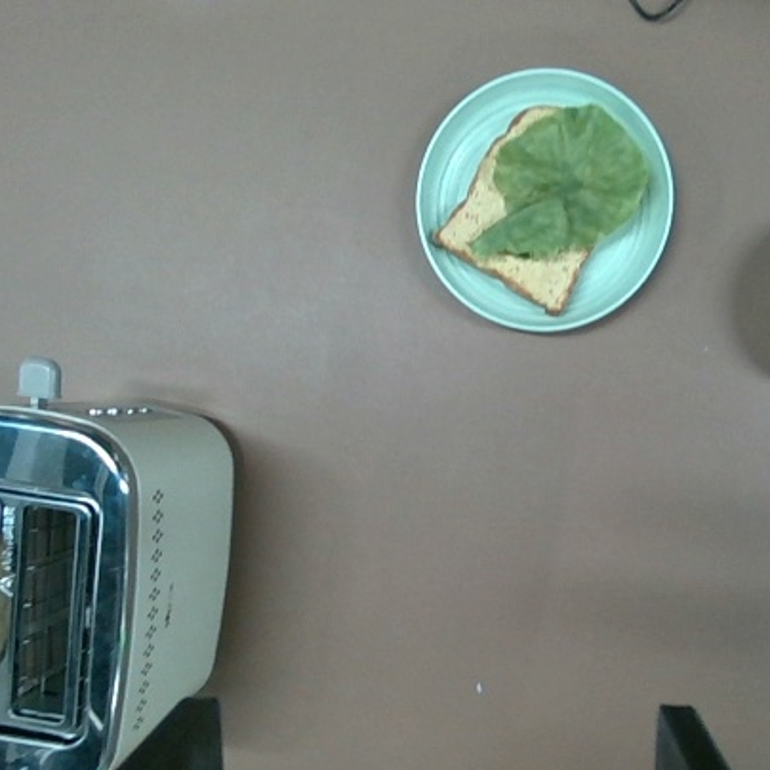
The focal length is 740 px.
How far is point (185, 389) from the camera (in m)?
0.622
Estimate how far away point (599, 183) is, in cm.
56.1
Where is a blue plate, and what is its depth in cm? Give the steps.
Position in the image: (626, 256)
Endpoints: (452, 292), (637, 107)
Size in pixels = sqrt((637 - 452)^2 + (292 - 107)^2) = 262 px
Physical size: about 19.9 cm
Depth = focal length * physical size / size in pixels = 740 * 19.9 / 262 = 56.2 cm
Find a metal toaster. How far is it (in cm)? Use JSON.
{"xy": [105, 500], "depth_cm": 45.8}
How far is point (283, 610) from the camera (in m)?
0.636
